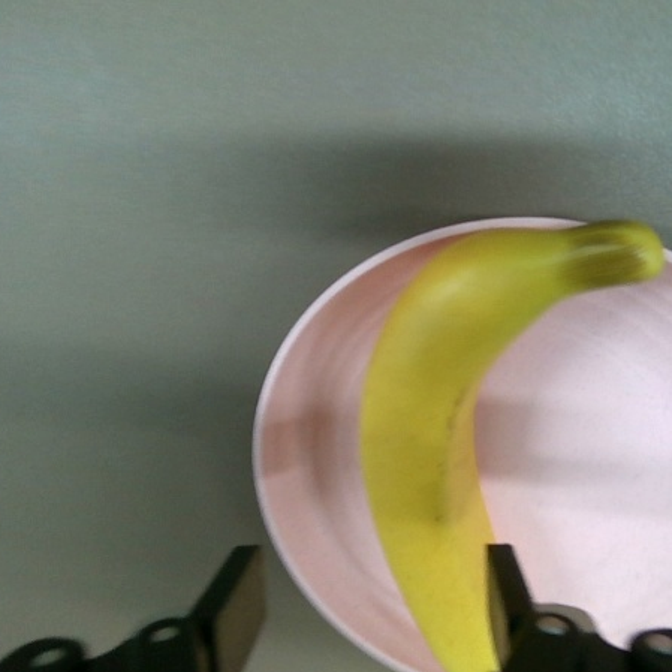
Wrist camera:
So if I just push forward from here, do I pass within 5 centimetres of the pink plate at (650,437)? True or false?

False.

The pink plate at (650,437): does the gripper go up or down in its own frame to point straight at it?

up

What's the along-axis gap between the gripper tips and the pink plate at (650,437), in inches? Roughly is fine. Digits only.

2

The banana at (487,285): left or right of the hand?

right

